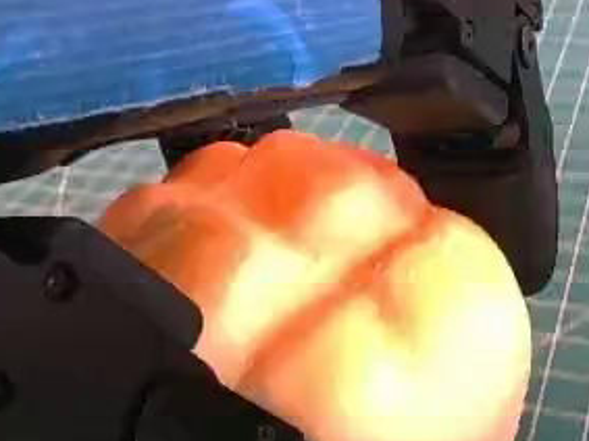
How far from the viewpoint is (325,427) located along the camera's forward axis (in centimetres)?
10.6

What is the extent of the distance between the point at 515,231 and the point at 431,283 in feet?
0.096

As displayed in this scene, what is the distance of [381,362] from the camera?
0.109 metres

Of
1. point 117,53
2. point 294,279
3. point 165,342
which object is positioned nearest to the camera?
point 117,53

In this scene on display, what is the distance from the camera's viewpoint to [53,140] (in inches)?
2.69

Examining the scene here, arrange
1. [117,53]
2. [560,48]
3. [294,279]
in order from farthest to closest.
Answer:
[560,48] > [294,279] > [117,53]

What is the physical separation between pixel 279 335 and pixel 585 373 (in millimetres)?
80

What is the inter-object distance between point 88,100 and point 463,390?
0.228 ft

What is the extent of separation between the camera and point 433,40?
0.116m

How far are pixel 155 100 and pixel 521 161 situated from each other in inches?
3.09

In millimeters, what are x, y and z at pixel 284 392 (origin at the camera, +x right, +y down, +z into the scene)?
(-1, 22, 107)

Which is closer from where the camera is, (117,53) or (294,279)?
(117,53)

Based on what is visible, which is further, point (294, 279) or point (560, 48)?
point (560, 48)

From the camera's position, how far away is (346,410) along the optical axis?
0.347 ft

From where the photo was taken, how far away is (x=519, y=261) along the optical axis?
0.138 m

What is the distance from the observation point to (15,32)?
0.063 metres

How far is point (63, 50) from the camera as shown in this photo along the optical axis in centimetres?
6.5

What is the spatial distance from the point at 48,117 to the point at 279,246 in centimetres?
5.2

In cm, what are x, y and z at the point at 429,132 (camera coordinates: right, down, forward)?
(2.2, -1.4, 13.1)

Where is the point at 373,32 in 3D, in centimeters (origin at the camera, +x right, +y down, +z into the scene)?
(0.9, -2.1, 8.9)

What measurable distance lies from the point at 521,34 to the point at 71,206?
158 mm

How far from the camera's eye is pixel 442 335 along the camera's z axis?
0.113 metres

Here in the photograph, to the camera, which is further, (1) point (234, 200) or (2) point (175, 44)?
(1) point (234, 200)
